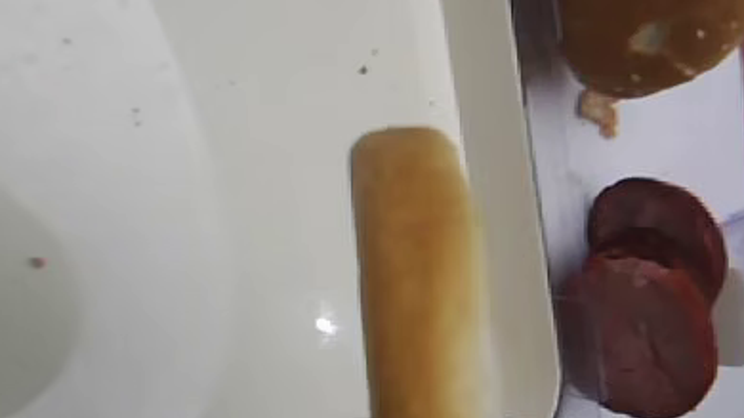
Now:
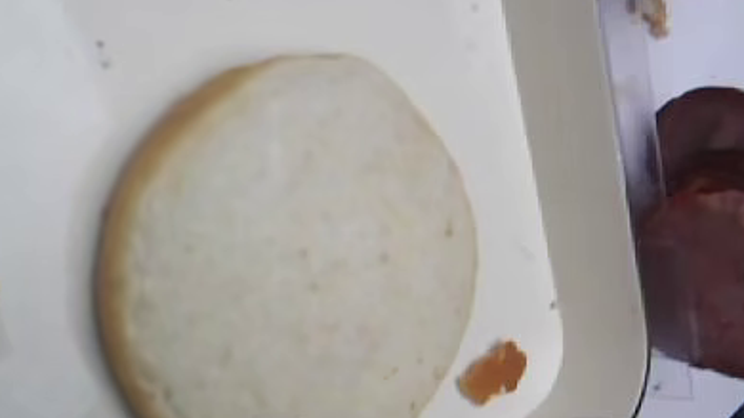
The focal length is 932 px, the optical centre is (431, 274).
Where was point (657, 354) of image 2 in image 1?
[573, 391]
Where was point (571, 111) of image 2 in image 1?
[502, 184]
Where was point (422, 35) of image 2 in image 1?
[381, 116]
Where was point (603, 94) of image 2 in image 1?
[525, 172]
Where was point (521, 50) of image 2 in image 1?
[468, 135]
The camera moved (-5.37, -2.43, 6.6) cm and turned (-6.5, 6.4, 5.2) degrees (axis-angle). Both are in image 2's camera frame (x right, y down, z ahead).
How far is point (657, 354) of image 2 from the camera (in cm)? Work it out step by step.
Same point in image 1: (573, 391)
Lens distortion: small
Without the rotation = (573, 391) rotated by (6.5, -6.4, -5.2) degrees = (472, 276)
Disparity in x = 472 - 657 = -185 px
Pixels from centre = 472 - 431 = 41 px
Depth = (focal length × move right - pixels from centre × move ahead) / disparity = (932 × (-5.37) - 41 × 6.6) / (-185) = (-5004.84 - 270.6) / (-185) = -5275.44 / (-185) = 28.5 cm
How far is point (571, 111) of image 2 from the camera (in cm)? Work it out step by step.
Same point in image 1: (502, 184)
Lens distortion: small
Without the rotation = (502, 184) rotated by (6.5, -6.4, -5.2) degrees = (385, 74)
Disparity in x = 385 - 571 = -186 px
Pixels from centre = 385 - 431 = -46 px
Depth = (focal length × move right - pixels from centre × move ahead) / disparity = (932 × (-5.37) - (-46) × 6.6) / (-186) = (-5004.84 - (-303.6)) / (-186) = -4701.24 / (-186) = 25.3 cm
